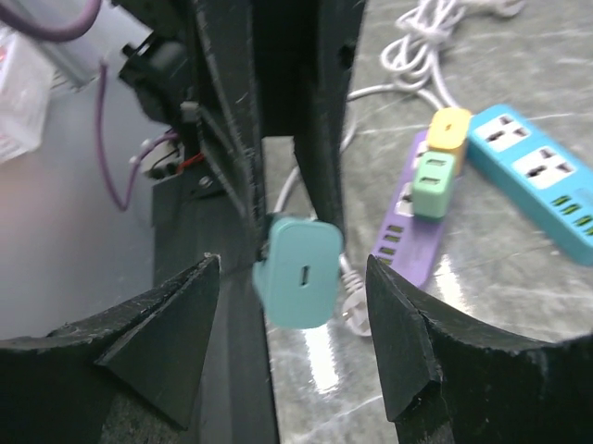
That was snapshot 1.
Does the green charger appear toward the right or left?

Right

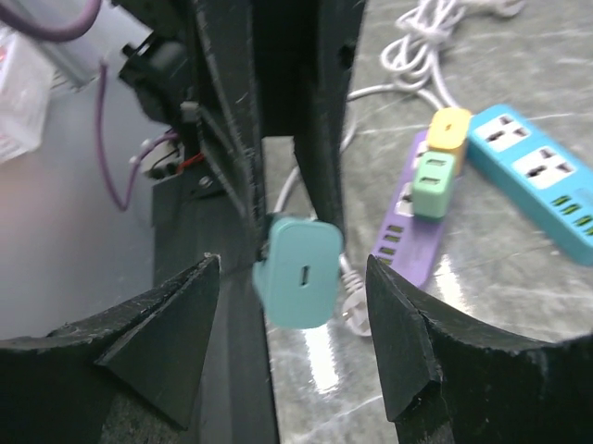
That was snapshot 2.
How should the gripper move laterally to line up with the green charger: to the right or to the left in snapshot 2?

Right

